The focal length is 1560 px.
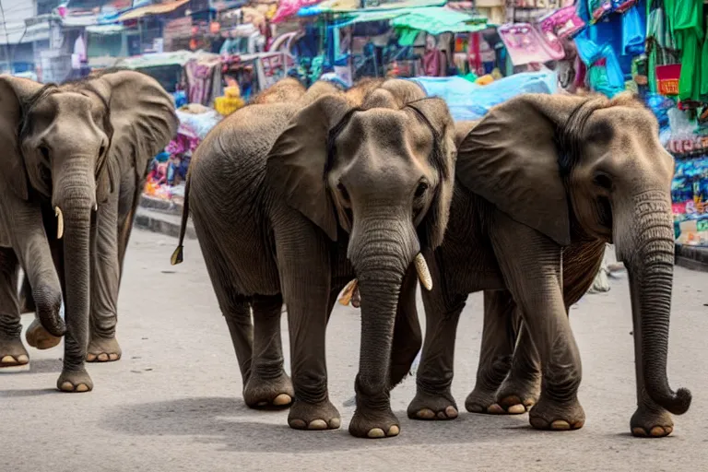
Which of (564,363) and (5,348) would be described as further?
(5,348)

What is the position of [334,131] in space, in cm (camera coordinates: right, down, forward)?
(-9, -48, 717)

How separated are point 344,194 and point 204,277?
27.0 feet

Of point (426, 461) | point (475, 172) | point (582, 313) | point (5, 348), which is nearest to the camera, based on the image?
point (426, 461)

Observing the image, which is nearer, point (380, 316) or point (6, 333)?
point (380, 316)

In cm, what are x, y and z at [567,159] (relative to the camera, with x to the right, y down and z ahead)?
(102, -36, 748)

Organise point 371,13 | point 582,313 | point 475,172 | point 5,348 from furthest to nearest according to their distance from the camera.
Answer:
point 371,13 > point 582,313 > point 5,348 > point 475,172

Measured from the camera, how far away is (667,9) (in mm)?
14914

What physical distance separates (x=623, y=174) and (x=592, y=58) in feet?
34.7

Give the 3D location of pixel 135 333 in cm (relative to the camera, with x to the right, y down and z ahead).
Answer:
(-159, 71, 1145)

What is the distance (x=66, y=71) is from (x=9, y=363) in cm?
2502

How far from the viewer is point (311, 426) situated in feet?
24.0

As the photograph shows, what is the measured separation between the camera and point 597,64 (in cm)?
1747

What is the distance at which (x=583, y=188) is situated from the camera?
7305 millimetres

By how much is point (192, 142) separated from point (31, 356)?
1354 centimetres

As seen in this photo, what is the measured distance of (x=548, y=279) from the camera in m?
7.38

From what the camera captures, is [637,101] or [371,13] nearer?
[637,101]

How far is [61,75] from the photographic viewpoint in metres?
34.1

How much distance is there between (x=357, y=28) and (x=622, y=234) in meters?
18.7

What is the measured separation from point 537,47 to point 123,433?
13.5 metres

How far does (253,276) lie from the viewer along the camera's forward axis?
324 inches

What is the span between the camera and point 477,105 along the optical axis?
16531mm

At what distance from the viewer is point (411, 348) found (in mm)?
7844
